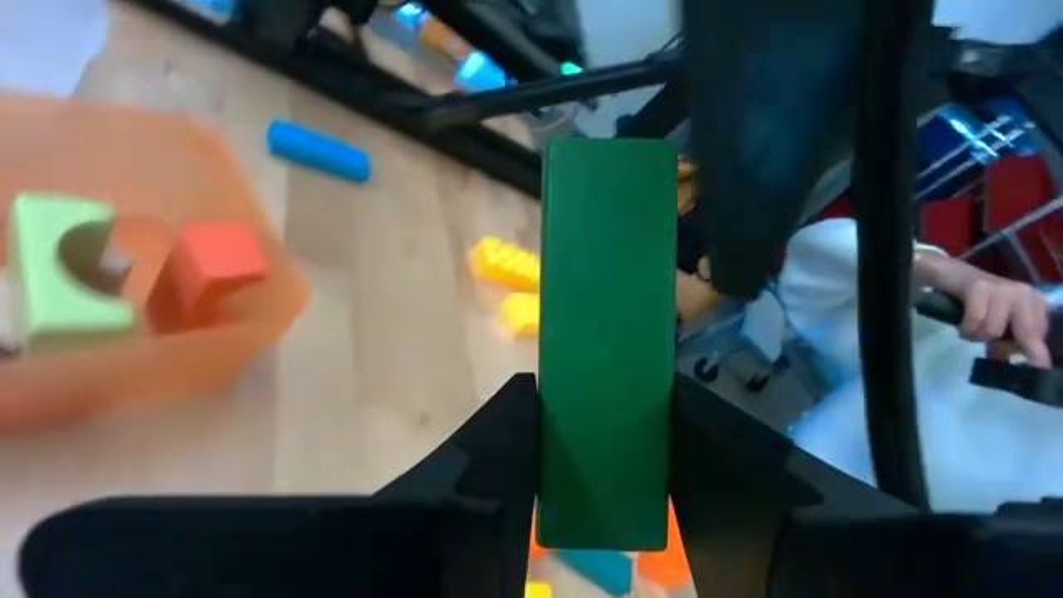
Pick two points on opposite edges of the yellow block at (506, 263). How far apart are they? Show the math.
Real span ≈ 3.8 cm
Opposite edges: (500, 283), (513, 245)
Span in pixels = sqrt((513 - 500)^2 + (283 - 245)^2) = 40 px
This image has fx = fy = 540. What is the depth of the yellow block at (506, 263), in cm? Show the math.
Depth = focal length * real span / span in pixels = 540 * 3.8 / 40 = 51.3 cm
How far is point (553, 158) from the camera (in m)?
0.096
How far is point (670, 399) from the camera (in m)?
0.093
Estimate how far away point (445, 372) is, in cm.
38.2
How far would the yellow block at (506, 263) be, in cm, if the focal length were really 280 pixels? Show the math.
Depth = focal length * real span / span in pixels = 280 * 3.8 / 40 = 26.6 cm
